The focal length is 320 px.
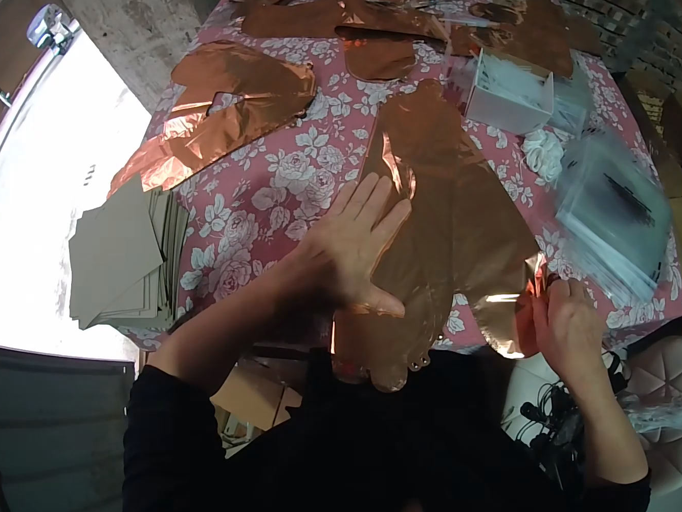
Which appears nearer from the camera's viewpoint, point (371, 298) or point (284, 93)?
point (371, 298)

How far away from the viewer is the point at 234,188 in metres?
0.427

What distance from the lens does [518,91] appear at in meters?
0.343

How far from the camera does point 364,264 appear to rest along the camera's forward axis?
0.352 m

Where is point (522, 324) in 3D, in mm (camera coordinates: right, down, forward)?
(220, 85, 332)

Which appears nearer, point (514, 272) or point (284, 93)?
point (514, 272)

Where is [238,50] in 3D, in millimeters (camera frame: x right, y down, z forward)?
(-226, -421, 528)

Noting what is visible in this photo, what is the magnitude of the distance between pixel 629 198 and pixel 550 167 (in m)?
0.166

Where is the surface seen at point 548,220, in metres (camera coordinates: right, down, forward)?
(0.276, -0.049, 0.354)

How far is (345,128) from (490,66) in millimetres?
231

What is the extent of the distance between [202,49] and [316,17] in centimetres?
26.8

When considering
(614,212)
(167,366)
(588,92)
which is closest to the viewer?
(167,366)

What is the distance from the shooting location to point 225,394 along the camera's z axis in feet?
2.682

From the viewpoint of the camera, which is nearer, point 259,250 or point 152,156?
point 259,250

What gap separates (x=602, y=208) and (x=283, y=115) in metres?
0.509

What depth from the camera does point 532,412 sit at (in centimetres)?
55.9

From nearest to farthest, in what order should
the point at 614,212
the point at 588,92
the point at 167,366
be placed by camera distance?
1. the point at 167,366
2. the point at 614,212
3. the point at 588,92

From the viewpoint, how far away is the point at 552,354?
0.263 meters

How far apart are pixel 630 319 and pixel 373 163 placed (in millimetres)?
439

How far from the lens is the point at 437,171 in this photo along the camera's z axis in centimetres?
39.4

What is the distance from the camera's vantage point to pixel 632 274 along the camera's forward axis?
12.00 inches

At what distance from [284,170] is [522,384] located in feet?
2.181

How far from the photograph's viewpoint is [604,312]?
311 millimetres
